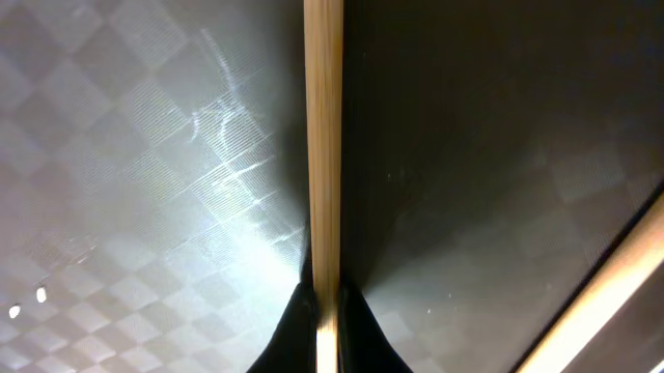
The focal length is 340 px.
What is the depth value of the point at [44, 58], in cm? roughly 7.0 centimeters
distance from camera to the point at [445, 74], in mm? roughly 67 millimeters
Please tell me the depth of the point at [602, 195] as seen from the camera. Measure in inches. roughly 3.0 inches
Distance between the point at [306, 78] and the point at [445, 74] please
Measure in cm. roughly 2.8 centimeters
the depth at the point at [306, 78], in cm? roughly 6.7 centimeters
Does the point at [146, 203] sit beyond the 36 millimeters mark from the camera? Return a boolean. true
